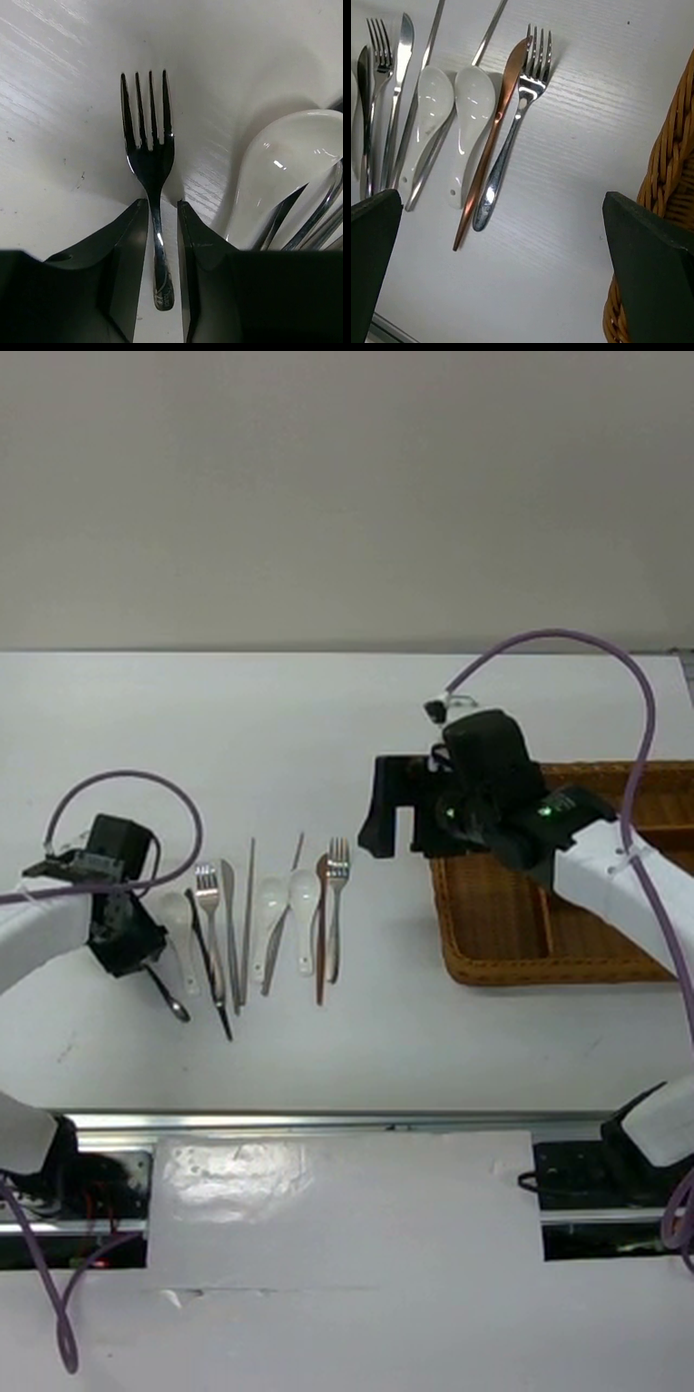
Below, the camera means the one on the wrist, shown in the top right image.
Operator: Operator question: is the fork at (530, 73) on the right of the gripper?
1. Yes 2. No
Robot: 1
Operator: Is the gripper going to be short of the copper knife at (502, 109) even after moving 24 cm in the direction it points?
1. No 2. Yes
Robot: 1
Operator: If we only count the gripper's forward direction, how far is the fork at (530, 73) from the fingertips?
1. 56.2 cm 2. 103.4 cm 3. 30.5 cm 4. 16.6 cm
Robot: 4
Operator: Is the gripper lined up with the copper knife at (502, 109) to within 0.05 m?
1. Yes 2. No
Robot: 2
